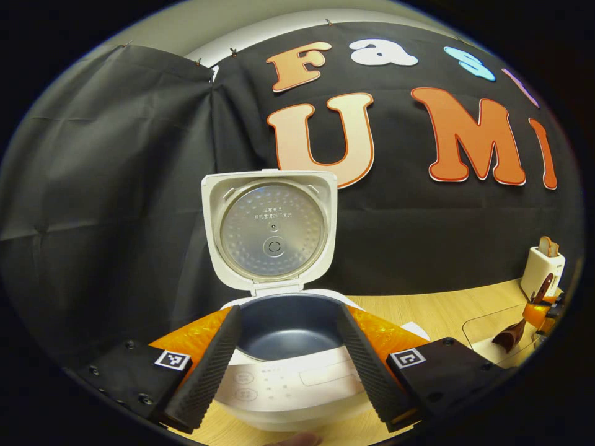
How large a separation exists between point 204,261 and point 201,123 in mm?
642

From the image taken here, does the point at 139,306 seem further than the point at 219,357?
Yes

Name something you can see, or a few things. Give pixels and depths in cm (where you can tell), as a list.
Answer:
- dark inner pot (287, 326): 34.3 cm
- white rice cooker (293, 389)
- spoon (510, 338)

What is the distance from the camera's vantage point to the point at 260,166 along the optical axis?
668 millimetres

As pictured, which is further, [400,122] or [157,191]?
[157,191]

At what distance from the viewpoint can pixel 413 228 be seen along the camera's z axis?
17.27 inches

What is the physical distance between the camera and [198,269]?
0.571 m

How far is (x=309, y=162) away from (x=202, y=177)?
1.321 feet

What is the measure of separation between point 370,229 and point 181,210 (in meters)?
0.582

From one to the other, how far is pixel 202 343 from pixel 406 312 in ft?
1.694

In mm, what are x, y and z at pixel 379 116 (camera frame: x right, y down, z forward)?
(216, -311, 411)

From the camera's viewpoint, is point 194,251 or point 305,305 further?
point 194,251

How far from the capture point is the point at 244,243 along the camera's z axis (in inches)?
13.09

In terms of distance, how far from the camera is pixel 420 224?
42.8cm

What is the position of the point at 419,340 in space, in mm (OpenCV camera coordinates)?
(69, 73, 76)

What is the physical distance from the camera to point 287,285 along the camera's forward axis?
14.50 inches

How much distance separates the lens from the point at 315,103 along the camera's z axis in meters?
0.492

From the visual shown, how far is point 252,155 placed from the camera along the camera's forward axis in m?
0.690
